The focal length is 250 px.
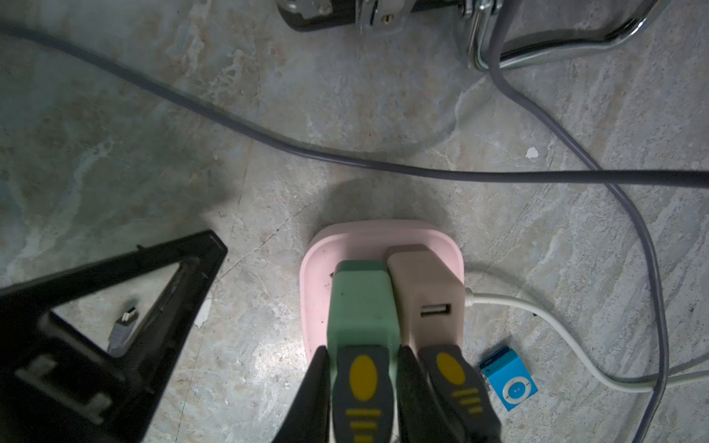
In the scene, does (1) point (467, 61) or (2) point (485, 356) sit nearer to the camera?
(1) point (467, 61)

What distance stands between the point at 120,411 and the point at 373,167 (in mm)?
149

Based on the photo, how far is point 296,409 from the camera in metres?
0.06

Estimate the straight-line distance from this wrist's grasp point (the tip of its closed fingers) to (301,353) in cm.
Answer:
10.6

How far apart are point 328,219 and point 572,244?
6.98 inches

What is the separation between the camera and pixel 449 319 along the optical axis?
0.329ft

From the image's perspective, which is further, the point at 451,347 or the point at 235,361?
the point at 235,361

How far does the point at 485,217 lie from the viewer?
6.81 inches

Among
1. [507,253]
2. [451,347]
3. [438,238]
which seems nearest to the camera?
[451,347]

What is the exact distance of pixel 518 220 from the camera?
0.17 m

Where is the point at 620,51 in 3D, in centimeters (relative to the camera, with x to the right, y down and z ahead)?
(16.5, -10.0, 15.8)

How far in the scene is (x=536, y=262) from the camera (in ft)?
0.60

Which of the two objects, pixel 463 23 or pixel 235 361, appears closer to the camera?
pixel 463 23

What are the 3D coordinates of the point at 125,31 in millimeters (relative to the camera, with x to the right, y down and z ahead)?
(-129, -96, 136)

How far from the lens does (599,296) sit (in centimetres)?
19.3

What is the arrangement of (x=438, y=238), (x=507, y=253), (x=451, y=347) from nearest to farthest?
(x=451, y=347)
(x=438, y=238)
(x=507, y=253)

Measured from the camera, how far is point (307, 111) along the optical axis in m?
0.15

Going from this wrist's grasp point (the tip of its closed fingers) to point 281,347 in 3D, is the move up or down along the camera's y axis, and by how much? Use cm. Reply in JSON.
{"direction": "down", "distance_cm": 3.6}

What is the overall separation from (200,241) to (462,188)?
0.16 metres

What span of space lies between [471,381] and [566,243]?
0.15 meters

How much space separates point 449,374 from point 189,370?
0.18 metres

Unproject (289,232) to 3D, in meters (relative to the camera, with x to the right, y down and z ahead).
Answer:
(-0.047, 0.008, 0.164)

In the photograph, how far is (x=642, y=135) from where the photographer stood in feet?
0.56

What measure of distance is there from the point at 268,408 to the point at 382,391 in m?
0.17

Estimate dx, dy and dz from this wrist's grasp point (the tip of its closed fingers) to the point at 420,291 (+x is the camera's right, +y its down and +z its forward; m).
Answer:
(0.023, -0.023, 0.005)

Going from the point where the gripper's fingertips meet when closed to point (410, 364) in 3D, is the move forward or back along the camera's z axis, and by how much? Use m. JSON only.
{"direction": "back", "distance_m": 0.020}

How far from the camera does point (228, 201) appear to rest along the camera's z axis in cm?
15.8
